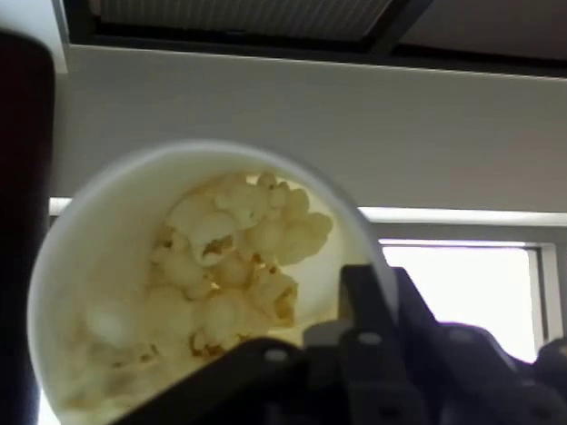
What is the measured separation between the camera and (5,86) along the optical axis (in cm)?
85.7

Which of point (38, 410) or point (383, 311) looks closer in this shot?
point (383, 311)

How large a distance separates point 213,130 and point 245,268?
2.823ft

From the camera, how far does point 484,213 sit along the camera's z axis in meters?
1.138

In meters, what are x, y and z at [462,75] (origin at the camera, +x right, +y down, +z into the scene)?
(0.303, -0.233, 1.164)

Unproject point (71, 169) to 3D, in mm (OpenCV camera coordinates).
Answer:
(-316, -64, 980)

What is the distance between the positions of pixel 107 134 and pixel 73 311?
85.6 cm

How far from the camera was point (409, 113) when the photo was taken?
3.699 ft

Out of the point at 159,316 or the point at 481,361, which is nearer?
the point at 481,361

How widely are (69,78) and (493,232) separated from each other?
29.93 inches

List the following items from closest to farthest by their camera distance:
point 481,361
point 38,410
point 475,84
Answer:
point 481,361, point 38,410, point 475,84

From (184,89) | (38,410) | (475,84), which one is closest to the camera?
(38,410)

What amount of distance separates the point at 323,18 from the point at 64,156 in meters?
0.432

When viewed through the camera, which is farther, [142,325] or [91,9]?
[91,9]

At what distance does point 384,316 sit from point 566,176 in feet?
3.737

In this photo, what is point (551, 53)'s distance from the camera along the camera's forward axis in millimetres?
1156

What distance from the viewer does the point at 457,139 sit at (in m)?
1.139

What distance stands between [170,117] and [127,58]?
0.370 ft

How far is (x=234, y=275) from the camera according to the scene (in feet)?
0.657

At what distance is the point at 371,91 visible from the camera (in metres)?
1.119

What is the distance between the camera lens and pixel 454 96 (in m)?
1.154

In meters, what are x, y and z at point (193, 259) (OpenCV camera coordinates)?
(-0.027, 0.014, 0.201)

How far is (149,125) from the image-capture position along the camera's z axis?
101.9 cm
